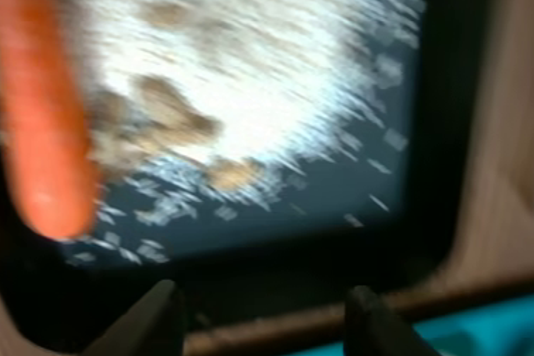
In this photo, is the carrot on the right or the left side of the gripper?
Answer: left
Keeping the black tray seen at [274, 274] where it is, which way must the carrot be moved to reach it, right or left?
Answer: right
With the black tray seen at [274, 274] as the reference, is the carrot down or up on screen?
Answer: up
